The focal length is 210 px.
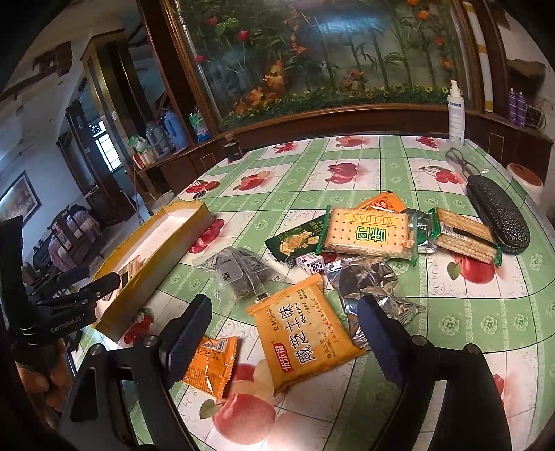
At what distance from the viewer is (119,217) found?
118.84 inches

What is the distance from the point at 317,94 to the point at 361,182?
1059 millimetres

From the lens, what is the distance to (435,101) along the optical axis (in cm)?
78.7

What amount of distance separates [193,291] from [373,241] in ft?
0.759

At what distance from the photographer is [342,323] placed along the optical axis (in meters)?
0.180

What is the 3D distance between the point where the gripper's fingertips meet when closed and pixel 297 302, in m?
0.067

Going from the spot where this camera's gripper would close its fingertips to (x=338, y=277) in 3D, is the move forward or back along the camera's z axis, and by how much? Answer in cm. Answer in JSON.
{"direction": "forward", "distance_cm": 7.1}

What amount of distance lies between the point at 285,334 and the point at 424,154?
45.5cm

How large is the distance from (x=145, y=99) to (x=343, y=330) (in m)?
2.622

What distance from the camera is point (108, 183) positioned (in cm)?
269.4

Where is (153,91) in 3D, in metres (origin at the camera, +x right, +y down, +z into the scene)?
(-2.165, -2.470, 2.424)

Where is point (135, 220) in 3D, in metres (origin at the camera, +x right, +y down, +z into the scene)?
(-2.427, -0.313, 2.905)

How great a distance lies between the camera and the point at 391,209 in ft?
0.700

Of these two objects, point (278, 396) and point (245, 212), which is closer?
point (278, 396)

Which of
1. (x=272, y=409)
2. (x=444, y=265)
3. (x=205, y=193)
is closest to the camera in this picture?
(x=272, y=409)

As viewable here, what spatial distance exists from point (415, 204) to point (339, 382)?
0.257 meters

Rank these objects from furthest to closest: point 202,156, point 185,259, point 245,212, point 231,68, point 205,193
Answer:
point 202,156
point 231,68
point 205,193
point 245,212
point 185,259

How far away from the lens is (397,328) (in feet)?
0.254

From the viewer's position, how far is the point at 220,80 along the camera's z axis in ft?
3.743

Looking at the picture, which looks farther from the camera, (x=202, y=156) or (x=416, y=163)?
(x=202, y=156)

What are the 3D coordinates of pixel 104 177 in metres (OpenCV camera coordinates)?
(-3.083, -1.068, 2.597)

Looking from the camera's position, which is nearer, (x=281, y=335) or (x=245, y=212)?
(x=281, y=335)

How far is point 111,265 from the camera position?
35.2 centimetres

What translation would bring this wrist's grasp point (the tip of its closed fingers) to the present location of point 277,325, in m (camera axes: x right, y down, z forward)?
(-0.006, 0.040, 0.049)

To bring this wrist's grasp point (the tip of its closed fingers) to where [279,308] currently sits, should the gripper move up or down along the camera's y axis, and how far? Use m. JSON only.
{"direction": "down", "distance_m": 0.028}

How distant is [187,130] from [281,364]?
1.750 meters

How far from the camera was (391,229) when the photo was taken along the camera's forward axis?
0.195 m
